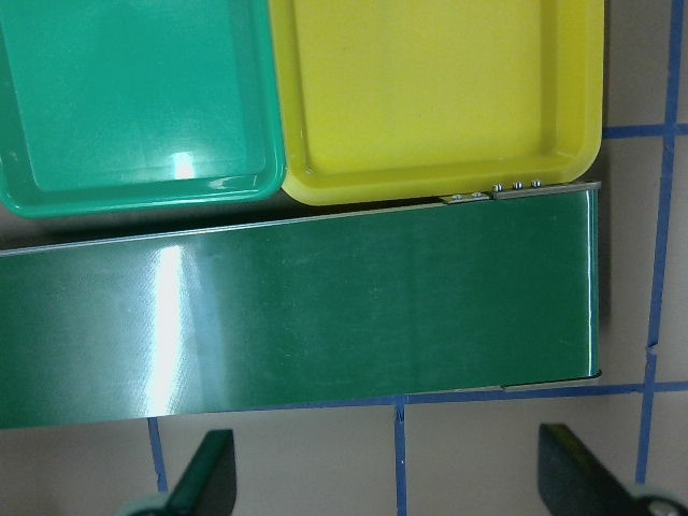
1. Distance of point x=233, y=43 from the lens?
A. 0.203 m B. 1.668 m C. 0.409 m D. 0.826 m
C. 0.409 m
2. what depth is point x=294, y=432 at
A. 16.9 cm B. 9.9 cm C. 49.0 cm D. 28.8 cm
C. 49.0 cm
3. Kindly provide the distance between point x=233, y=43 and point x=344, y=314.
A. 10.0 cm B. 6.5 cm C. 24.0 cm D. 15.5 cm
C. 24.0 cm
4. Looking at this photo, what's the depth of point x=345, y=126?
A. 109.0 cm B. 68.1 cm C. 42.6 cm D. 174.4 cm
C. 42.6 cm
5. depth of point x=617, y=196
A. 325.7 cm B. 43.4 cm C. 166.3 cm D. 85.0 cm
B. 43.4 cm
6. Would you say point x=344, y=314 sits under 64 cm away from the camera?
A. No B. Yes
B. Yes
